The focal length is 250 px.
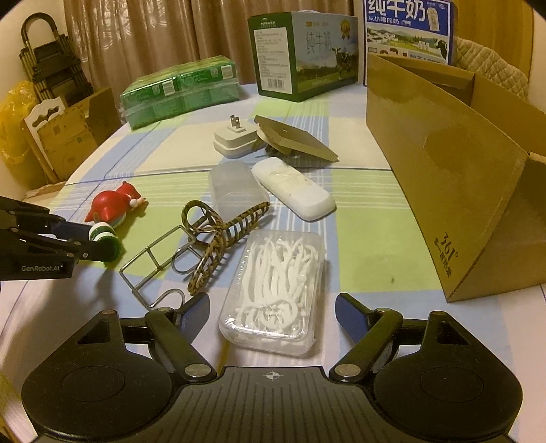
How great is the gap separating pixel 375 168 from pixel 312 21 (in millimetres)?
363

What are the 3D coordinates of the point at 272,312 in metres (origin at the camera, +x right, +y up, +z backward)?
(0.000, -0.047, -0.152)

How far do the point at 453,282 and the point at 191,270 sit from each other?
209 mm

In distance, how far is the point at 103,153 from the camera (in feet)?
1.431

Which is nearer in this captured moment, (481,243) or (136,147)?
(481,243)

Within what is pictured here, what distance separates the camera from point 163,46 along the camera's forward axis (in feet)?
3.740

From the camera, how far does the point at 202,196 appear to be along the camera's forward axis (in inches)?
11.27

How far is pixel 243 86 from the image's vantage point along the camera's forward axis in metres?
0.616

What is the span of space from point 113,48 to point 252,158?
5.638 feet

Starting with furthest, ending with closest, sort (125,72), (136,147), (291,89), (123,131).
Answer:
(125,72)
(123,131)
(291,89)
(136,147)

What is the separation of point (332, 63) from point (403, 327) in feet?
1.970

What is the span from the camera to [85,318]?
0.591 feet

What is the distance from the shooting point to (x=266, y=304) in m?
0.155

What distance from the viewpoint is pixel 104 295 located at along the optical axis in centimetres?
19.7

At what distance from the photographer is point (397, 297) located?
17.3cm

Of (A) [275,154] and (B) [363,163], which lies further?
(A) [275,154]

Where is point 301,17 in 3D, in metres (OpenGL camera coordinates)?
(0.057, 0.421, -0.355)

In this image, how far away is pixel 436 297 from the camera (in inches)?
6.53

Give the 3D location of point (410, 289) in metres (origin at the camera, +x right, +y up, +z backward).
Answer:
(0.108, -0.041, -0.175)

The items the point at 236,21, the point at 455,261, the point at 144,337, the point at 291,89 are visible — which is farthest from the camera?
the point at 236,21

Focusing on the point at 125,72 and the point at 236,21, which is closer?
the point at 236,21

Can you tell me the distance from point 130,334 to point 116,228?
0.761 feet

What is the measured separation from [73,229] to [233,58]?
141.2cm
